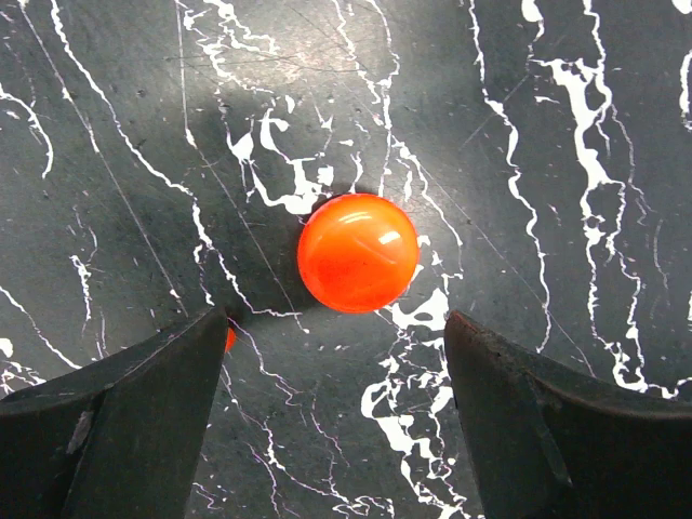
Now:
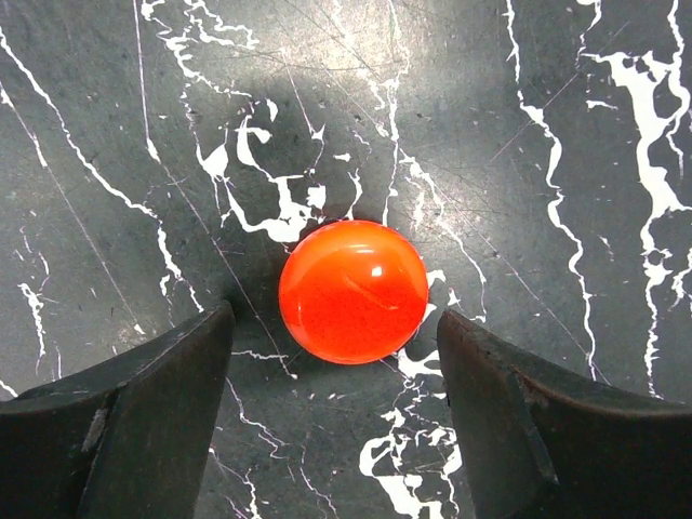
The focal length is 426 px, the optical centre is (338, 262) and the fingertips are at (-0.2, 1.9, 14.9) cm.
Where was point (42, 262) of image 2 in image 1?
[92, 236]
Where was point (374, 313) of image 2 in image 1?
[377, 271]
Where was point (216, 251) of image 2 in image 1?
[242, 223]
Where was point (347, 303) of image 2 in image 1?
[356, 261]
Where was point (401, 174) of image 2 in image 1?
[393, 156]
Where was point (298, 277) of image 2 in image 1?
[315, 242]
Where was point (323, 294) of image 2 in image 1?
[336, 254]
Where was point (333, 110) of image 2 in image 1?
[339, 104]
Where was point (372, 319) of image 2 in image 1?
[375, 276]
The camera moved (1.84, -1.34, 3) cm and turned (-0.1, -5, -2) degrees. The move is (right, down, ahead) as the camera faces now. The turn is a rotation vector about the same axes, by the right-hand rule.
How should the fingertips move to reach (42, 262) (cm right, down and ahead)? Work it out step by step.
Match in image 1: (92, 236)
Lens distortion: small
Without the rotation = (92, 236) rotated by (0.1, 5, 2) degrees = (140, 229)
Disparity in x = 140 - 42 = 98 px
Pixels from centre = 140 - 338 = -198 px
Depth = (focal length * move right - pixels from centre * move ahead) / disparity = (426 * 1.84 - (-198) * 3) / 98 = (783.84 - (-594)) / 98 = 1377.84 / 98 = 14.1 cm
Right of the camera = (x - centre x) * depth / focal length = (42 - 338) * 14.1 / 426 = -9.8 cm
Down from the camera = (y - centre y) * depth / focal length = (262 - 262) * 14.1 / 426 = 0.0 cm
Offset = (right, down, depth) - fingertips = (-9.8, 0.0, 14.1) - (-0.2, 1.9, 14.9) = (-9.6, -1.9, -0.8) cm
Between the fingers? no
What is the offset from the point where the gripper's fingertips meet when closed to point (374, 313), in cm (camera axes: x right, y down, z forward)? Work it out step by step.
Match in image 1: (377, 271)
Lens distortion: small
Without the rotation = (377, 271) rotated by (0.1, 5, 2) degrees = (415, 272)
Disparity in x = 415 - 374 = 41 px
Pixels from centre = 415 - 338 = 77 px
Depth = (focal length * move right - pixels from centre * move ahead) / disparity = (426 * 1.84 - 77 * 3) / 41 = (783.84 - 231) / 41 = 552.84 / 41 = 13.5 cm
Right of the camera = (x - centre x) * depth / focal length = (374 - 338) * 13.5 / 426 = 1.1 cm
Down from the camera = (y - centre y) * depth / focal length = (313 - 262) * 13.5 / 426 = 1.6 cm
Offset = (right, down, depth) - fingertips = (1.1, 1.6, 13.5) - (-0.2, 1.9, 14.9) = (1.3, -0.3, -1.4) cm
Between the fingers? maybe
